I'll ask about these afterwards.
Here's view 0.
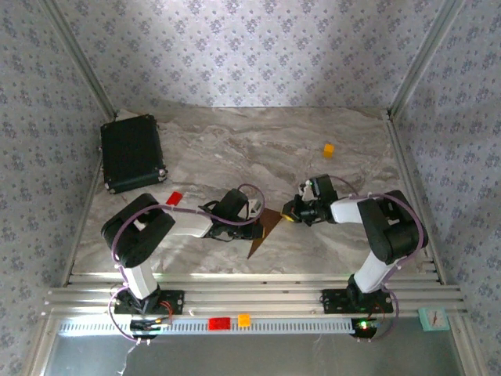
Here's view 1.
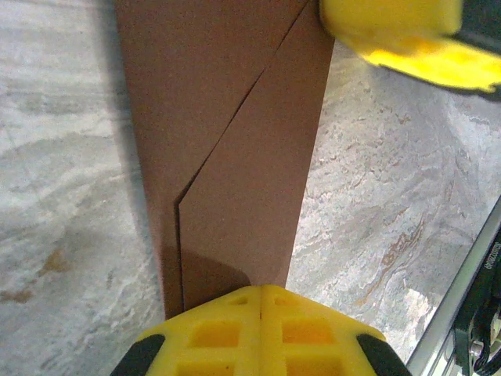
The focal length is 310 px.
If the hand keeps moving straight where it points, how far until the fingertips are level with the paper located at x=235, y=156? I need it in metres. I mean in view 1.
About 0.009 m
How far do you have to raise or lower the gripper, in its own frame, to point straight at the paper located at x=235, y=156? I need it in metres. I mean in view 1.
Up by 0.044 m
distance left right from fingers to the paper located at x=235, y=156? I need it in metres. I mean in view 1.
Left by 0.006 m
